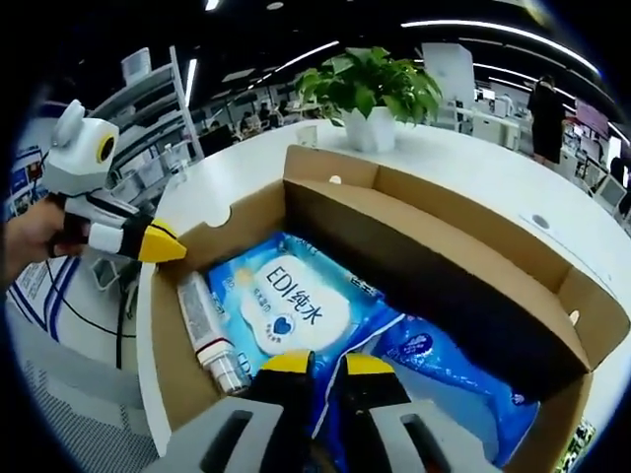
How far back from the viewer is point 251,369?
0.13 metres

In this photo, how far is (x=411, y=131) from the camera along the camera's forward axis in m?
0.70

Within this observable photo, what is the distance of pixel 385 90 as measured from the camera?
13.96 inches

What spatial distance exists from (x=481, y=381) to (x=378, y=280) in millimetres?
99

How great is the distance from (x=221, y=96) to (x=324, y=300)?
21.555ft

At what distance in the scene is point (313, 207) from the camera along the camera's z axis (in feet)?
0.58

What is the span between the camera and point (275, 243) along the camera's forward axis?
0.22m

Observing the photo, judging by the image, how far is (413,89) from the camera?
341 mm

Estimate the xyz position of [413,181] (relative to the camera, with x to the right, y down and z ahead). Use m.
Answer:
(0.116, -0.093, 0.245)

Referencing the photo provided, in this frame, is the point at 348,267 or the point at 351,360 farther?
the point at 348,267

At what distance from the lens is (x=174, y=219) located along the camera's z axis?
0.44 m

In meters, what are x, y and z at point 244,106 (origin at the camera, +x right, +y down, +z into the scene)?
(-2.297, -4.173, 4.562)

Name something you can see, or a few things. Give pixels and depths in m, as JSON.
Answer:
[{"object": "pack", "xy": [281, 301], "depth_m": 0.164}, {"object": "tube", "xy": [209, 330], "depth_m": 0.129}]

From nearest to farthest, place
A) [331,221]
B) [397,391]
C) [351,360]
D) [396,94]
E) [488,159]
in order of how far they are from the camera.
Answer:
[397,391] < [351,360] < [331,221] < [396,94] < [488,159]

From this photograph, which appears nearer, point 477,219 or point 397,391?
point 397,391

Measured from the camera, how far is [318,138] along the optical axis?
0.75m

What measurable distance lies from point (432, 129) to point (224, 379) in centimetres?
106.0

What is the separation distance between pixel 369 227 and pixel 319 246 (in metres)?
0.07
